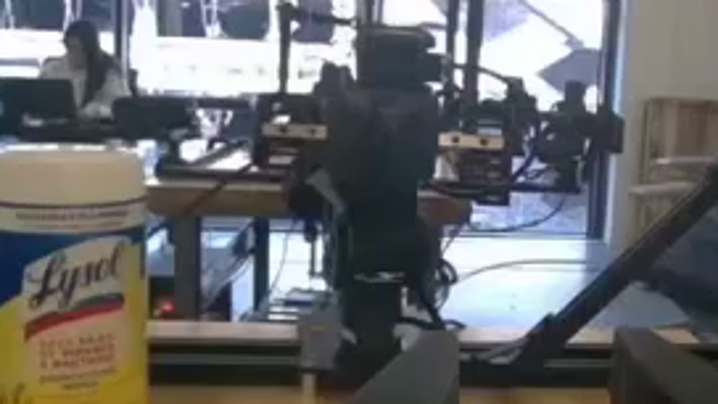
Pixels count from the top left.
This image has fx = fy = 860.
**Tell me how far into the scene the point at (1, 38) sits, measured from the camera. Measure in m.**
Somewhere near 4.728 meters.

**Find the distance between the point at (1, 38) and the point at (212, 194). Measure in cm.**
~320.0 centimeters

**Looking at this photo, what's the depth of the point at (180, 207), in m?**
Close to 2.054 meters.

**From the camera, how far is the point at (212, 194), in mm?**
It's 2041 millimeters away.

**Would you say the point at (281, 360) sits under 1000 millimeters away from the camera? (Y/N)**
Y.

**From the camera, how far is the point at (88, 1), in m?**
I'd estimate 4.678 meters.

